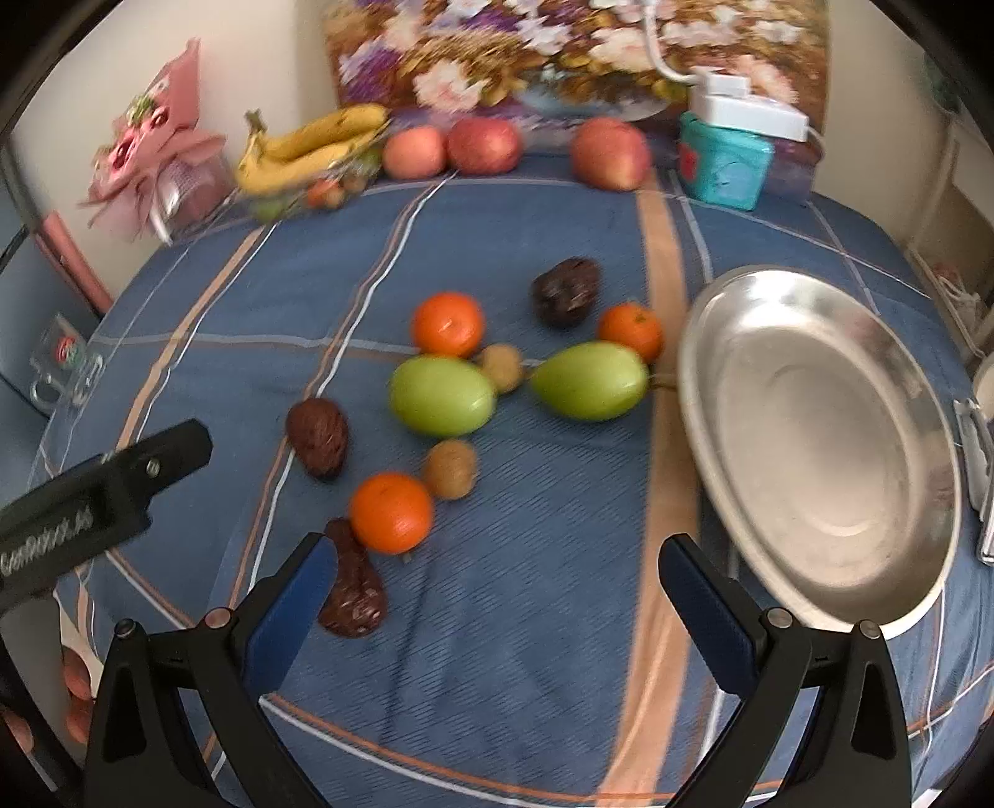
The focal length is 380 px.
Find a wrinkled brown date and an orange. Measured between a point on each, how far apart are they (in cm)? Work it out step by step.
Wrinkled brown date: at (353, 610), depth ≈ 13.1 cm
Orange: at (391, 511), depth ≈ 14.6 cm
Offset in the image plane ≈ 4.1 cm
Depth offset = 14.6 - 13.1 = 1.5 cm
Distance = √(offset in the image plane² + depth offset²) = √(4.1² + 1.5²) = 4.4 cm
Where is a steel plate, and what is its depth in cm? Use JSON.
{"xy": [819, 436], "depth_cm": 16.3}
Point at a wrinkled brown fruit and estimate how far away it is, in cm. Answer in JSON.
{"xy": [564, 293], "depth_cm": 19.6}
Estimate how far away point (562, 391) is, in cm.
16.8
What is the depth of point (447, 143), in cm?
31.3
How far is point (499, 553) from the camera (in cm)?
16.0
